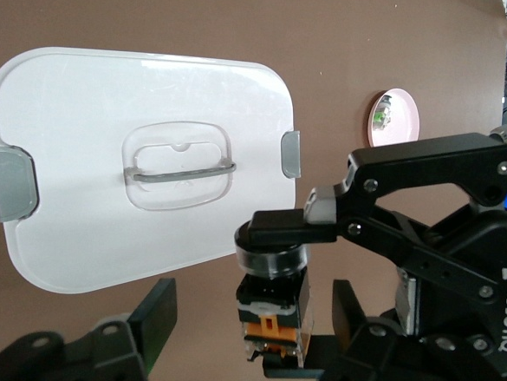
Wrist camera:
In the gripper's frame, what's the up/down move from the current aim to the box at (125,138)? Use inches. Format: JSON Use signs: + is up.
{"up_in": 3.3}
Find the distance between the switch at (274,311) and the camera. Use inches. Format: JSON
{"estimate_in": 5.7}
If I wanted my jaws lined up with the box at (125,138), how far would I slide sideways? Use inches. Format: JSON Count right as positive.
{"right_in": -5.6}
